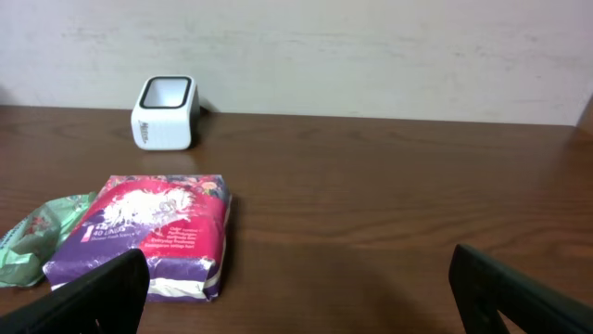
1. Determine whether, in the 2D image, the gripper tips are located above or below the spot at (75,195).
The gripper tips appear below the spot at (75,195) in the 2D image.
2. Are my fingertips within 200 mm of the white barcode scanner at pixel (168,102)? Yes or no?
no
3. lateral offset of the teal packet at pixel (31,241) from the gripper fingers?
The TCP must translate sideways to align with the teal packet at pixel (31,241), by 224 mm left.
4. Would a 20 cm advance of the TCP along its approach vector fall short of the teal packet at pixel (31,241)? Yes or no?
no
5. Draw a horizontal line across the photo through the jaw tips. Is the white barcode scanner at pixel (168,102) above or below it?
In the photo, the white barcode scanner at pixel (168,102) is above the jaw tips.
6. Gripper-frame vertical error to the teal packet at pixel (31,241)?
In the gripper frame, the vertical correction needed to align with the teal packet at pixel (31,241) is 93 mm down.
